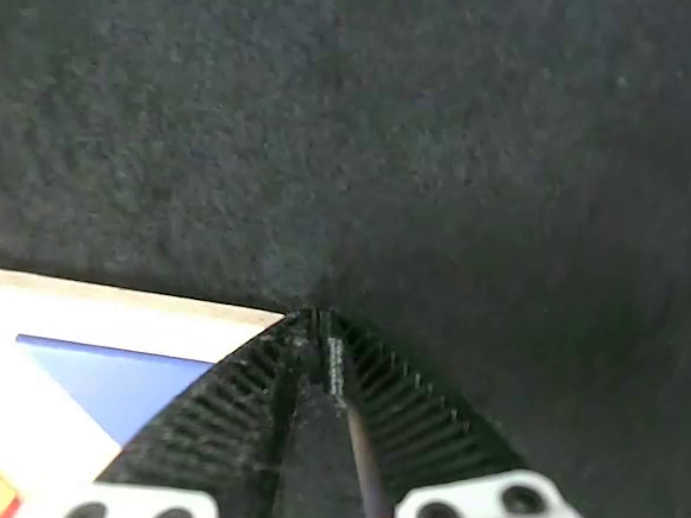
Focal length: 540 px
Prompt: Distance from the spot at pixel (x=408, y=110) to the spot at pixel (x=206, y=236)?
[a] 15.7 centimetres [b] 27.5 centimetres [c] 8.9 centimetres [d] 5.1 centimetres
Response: [d] 5.1 centimetres

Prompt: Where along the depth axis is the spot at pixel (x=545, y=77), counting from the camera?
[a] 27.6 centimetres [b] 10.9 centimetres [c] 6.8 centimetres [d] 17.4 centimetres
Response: [b] 10.9 centimetres

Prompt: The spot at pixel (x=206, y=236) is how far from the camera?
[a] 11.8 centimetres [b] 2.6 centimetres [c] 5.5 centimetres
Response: [a] 11.8 centimetres

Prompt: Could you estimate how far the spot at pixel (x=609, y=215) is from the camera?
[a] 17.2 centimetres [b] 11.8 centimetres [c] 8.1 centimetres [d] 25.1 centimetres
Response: [b] 11.8 centimetres

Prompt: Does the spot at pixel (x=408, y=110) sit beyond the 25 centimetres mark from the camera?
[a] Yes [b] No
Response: [b] No

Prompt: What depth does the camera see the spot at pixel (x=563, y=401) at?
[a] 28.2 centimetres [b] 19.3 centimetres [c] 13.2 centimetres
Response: [c] 13.2 centimetres

